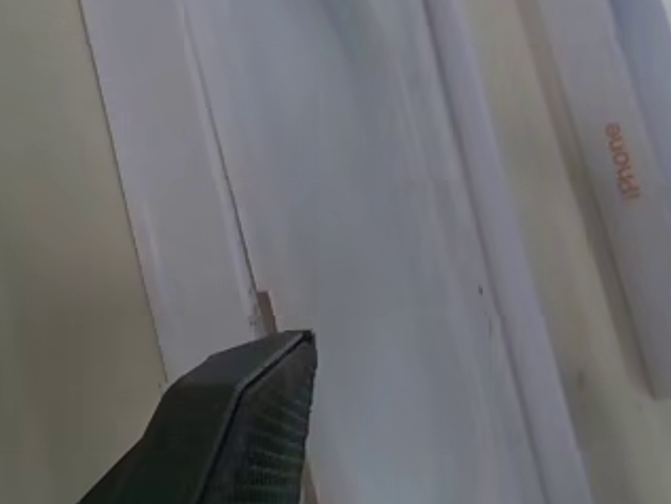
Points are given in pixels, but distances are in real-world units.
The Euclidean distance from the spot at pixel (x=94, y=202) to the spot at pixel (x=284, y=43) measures 61 mm.
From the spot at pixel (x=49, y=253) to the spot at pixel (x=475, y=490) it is 107 mm.
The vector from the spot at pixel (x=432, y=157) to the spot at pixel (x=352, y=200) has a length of 37 mm.
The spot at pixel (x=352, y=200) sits 175 mm from the camera.
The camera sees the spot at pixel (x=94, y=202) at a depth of 127 mm.
